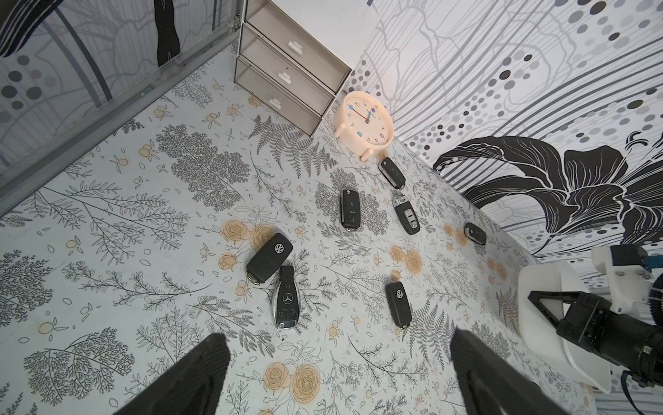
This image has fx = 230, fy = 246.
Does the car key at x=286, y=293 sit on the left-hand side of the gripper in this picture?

yes

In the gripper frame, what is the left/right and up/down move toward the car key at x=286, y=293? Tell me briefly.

Go 2.5 in left and 5.6 in down.

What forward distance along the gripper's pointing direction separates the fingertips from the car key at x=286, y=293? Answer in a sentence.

The along-axis distance from the fingertips to the car key at x=286, y=293 works out to 6.5 in.

